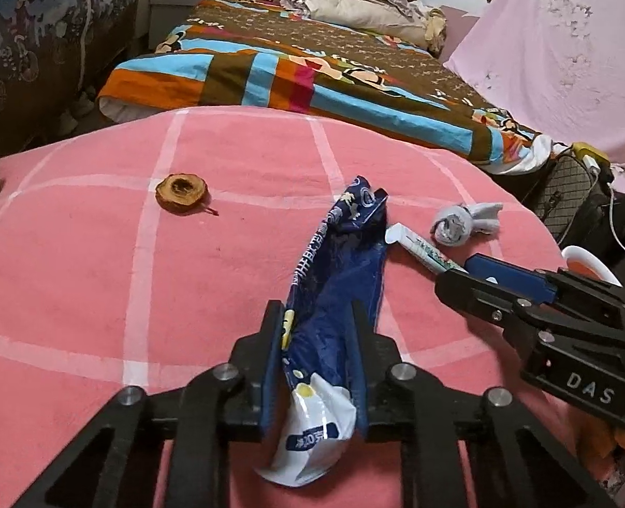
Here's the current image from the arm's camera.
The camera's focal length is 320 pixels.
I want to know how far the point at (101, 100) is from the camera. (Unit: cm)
The point at (101, 100) sits about 40.1 cm away.
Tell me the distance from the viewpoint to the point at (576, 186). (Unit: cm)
It's 67.0 cm away.
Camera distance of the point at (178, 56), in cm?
Close to 45.1 cm.
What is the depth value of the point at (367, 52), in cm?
Estimated at 112.7 cm.
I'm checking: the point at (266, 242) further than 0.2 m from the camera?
no
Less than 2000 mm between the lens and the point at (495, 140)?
yes
